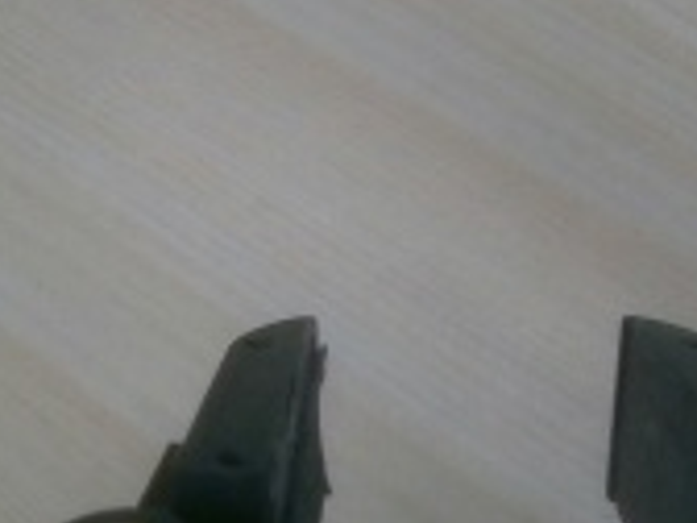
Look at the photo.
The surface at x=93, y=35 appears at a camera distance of eight inches.
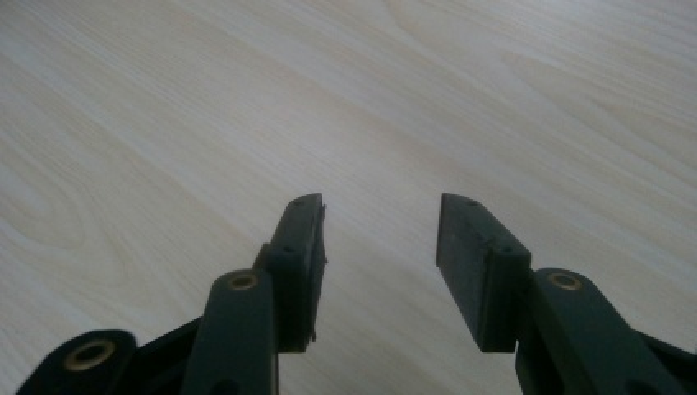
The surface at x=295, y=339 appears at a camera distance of three inches.
